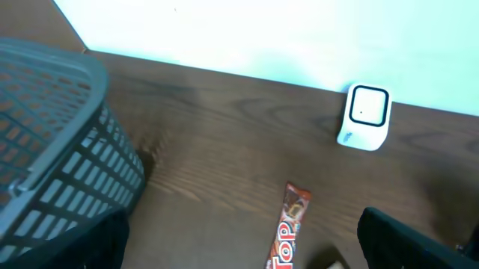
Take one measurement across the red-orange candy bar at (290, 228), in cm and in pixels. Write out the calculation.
Real size ≈ 3.9 cm
Opposite edges: (278, 225), (299, 231)
Apparent size = sqrt((299 - 278)^2 + (231 - 225)^2) = 22 px
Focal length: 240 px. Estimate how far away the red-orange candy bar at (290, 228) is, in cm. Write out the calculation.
Distance = focal length * real size / apparent size = 240 * 3.9 / 22 = 42.5 cm
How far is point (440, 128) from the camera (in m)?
0.554
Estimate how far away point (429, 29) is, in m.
0.440
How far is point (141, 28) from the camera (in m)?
0.628
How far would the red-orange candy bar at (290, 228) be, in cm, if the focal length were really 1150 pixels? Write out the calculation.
Distance = focal length * real size / apparent size = 1150 * 3.9 / 22 = 203.9 cm
